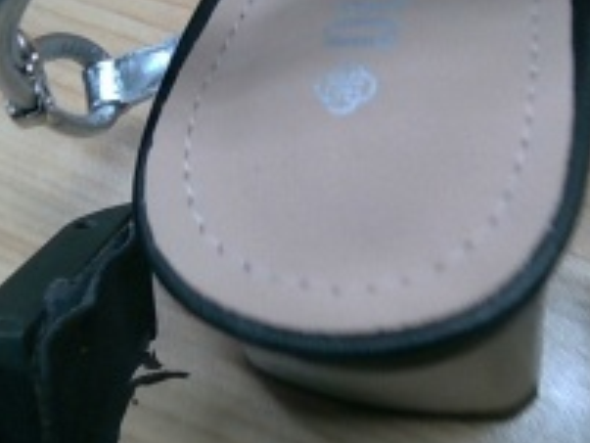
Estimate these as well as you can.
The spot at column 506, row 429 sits 101 mm from the camera.
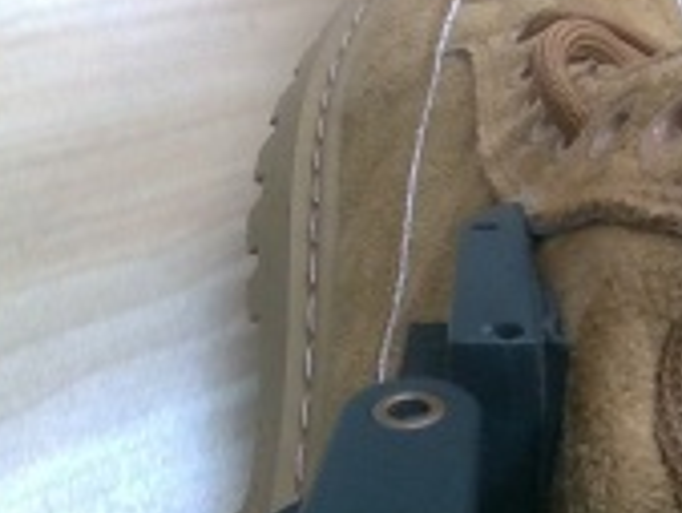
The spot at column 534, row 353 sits 82 mm from the camera.
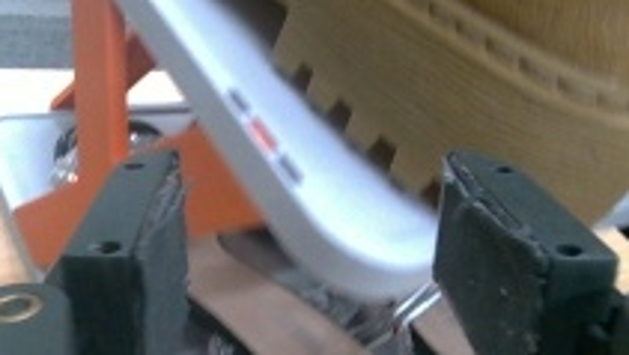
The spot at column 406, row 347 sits 250 mm from the camera.
